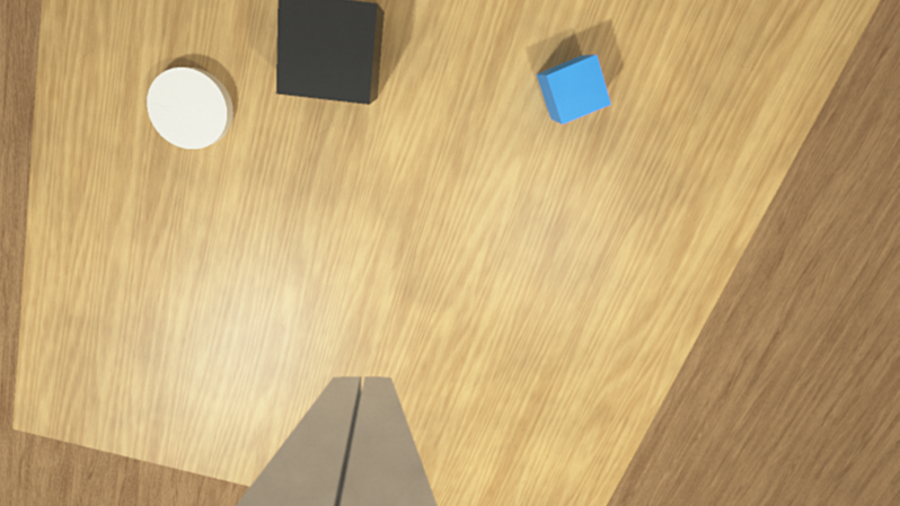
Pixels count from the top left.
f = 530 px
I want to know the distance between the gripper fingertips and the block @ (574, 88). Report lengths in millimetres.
287 millimetres
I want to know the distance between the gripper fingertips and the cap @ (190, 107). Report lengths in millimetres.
320 millimetres
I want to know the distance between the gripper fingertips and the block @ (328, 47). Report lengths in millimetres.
253 millimetres
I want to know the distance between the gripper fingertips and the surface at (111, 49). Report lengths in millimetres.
364 millimetres
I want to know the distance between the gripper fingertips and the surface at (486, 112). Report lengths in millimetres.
302 millimetres
